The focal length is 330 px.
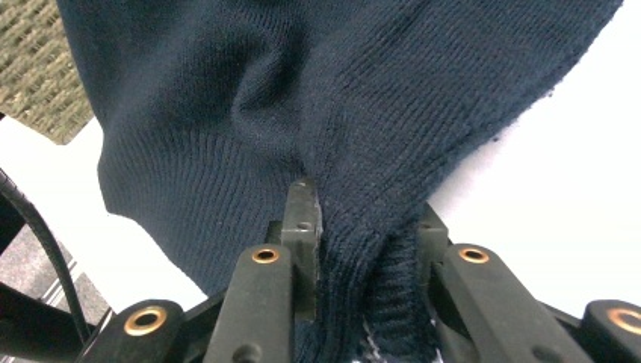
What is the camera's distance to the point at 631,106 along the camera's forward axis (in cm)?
14.6

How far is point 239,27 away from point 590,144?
17.1cm

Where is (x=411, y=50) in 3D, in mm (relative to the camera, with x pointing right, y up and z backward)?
(28, 40, -101)

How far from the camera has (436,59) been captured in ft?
0.32

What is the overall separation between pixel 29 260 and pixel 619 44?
71.15 inches

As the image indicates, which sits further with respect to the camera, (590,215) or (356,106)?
(590,215)

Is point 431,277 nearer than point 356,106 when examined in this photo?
Yes

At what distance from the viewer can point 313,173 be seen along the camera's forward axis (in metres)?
0.10

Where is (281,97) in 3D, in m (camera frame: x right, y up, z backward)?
(-0.018, 0.040, -0.156)

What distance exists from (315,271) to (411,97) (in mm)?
55

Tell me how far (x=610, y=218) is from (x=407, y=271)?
0.11 meters

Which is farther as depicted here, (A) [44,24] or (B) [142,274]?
(A) [44,24]

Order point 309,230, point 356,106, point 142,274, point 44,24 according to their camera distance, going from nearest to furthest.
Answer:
1. point 309,230
2. point 356,106
3. point 142,274
4. point 44,24

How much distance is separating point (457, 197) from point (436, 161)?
78 mm

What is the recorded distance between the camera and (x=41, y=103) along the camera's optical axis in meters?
0.30

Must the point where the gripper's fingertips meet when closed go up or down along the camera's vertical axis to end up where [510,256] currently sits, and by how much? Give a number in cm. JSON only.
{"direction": "down", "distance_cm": 2.5}

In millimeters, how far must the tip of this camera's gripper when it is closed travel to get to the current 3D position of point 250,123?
65

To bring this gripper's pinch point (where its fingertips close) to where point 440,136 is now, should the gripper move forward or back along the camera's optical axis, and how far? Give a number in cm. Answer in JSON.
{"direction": "back", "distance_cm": 2.4}

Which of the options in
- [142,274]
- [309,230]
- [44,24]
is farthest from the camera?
[44,24]

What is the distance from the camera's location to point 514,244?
0.14 m

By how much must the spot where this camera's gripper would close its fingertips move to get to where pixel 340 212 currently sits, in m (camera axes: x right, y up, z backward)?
(-0.003, -0.002, 0.026)

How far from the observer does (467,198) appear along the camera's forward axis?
0.15m

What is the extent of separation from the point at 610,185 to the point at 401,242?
0.373ft

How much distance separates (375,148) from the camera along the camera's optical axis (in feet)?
0.30

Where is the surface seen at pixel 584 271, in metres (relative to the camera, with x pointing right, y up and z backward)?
(0.100, -0.034, -0.123)

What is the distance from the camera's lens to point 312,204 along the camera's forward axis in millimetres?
86

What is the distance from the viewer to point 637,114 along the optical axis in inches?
5.65
